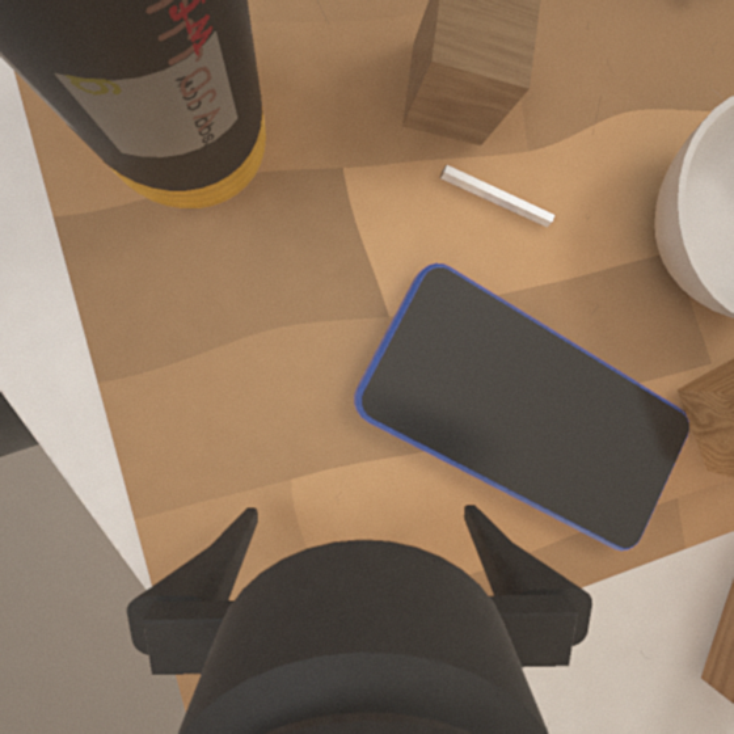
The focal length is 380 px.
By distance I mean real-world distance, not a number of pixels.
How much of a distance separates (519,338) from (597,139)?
99 millimetres

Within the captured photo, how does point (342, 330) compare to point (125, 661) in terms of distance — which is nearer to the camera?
point (342, 330)

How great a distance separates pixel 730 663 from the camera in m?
0.177

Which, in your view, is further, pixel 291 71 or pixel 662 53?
pixel 662 53

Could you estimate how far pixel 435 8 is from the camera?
0.124 meters

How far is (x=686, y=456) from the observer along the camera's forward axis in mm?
181

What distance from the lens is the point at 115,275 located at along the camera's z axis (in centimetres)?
13.7

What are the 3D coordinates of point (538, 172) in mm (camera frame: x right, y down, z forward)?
(74, -84, 165)

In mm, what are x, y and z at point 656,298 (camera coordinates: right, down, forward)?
(134, -32, 177)

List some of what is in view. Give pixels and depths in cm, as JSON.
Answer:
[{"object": "phone", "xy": [522, 408], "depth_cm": 15.7}, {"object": "cube", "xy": [469, 66], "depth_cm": 12.3}]

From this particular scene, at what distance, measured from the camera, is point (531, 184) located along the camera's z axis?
165 mm

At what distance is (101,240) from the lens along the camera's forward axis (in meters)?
0.136

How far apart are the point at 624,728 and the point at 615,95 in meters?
0.292

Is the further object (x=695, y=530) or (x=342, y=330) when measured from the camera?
(x=695, y=530)

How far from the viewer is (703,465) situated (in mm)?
183

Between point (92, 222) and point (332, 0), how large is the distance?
0.125m

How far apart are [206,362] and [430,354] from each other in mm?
85

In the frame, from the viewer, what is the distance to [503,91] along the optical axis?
12.9 cm
